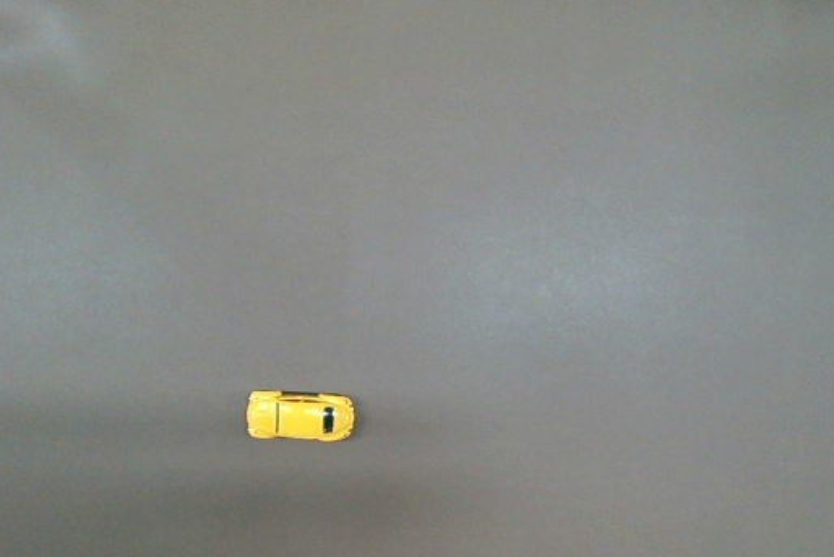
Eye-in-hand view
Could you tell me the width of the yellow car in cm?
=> around 4.2 centimeters
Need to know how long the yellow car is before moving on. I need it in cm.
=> around 10.4 centimeters
